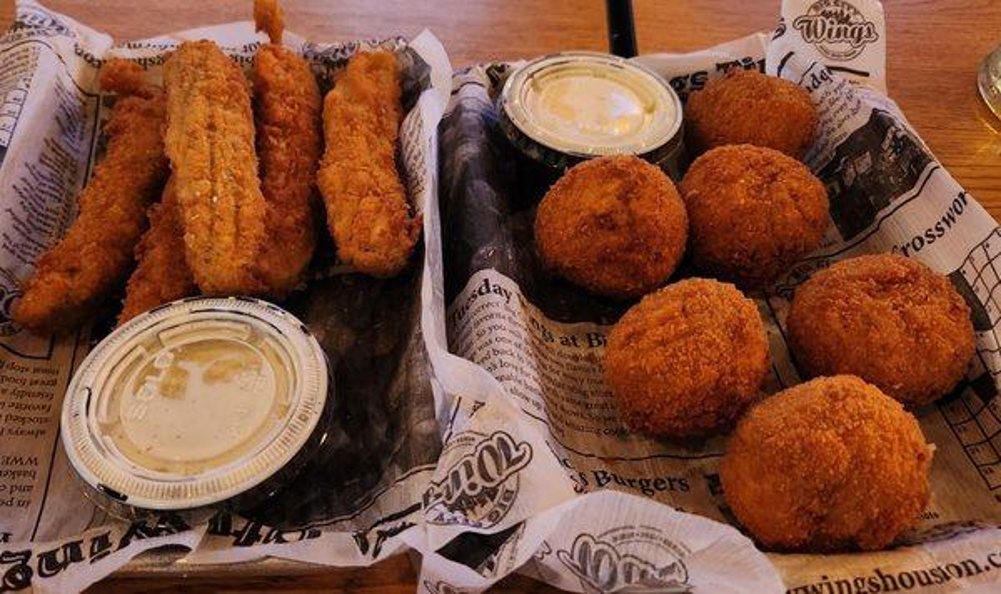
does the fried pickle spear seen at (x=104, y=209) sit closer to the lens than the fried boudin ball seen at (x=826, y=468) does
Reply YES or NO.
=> NO
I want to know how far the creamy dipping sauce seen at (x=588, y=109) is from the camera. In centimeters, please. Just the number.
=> 46.1
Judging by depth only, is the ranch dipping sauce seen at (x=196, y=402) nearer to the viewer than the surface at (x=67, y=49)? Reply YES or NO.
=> YES
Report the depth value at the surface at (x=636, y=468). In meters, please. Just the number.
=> 0.378
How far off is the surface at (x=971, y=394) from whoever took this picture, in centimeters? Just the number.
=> 38.8
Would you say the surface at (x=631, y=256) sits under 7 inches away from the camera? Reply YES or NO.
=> NO
